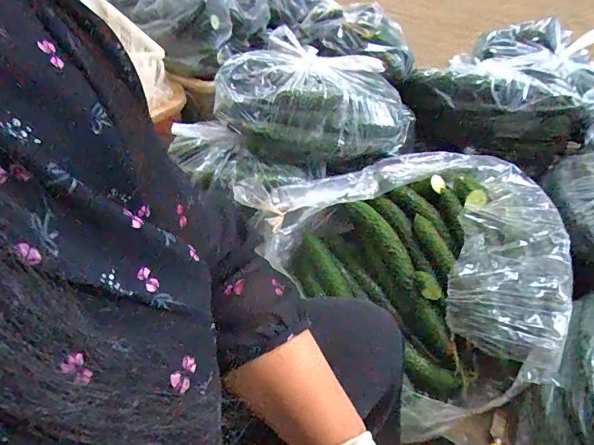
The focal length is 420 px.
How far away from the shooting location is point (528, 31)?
1035mm

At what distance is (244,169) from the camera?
2.380ft

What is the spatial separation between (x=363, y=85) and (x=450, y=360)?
1.588ft

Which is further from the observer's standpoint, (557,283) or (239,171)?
(239,171)

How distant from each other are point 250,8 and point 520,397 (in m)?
0.955

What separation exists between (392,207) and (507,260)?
205mm

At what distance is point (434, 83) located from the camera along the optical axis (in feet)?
2.846

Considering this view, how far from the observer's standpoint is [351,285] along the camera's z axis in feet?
2.362

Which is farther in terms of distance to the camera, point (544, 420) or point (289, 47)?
point (289, 47)

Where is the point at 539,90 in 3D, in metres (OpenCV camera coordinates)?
(0.457, -0.250, 0.786)

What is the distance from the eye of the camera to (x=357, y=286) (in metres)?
0.714

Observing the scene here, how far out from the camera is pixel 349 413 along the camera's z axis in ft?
1.124

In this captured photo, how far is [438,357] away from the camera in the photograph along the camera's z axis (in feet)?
2.088

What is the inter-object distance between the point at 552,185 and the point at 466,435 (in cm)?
45.9

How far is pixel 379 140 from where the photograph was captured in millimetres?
761

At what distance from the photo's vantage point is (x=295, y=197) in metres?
0.672

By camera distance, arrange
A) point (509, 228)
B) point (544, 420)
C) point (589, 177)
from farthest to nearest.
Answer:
point (589, 177)
point (509, 228)
point (544, 420)

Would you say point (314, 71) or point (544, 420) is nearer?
point (544, 420)

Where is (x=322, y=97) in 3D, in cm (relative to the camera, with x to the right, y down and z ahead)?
(4.2, -20.6, 68.9)

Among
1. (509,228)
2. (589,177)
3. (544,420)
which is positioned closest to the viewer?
(544,420)

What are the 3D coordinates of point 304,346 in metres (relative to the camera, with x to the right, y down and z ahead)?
(0.006, 0.105, 0.351)

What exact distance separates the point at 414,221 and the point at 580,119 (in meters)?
0.385

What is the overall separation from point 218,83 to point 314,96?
0.173m
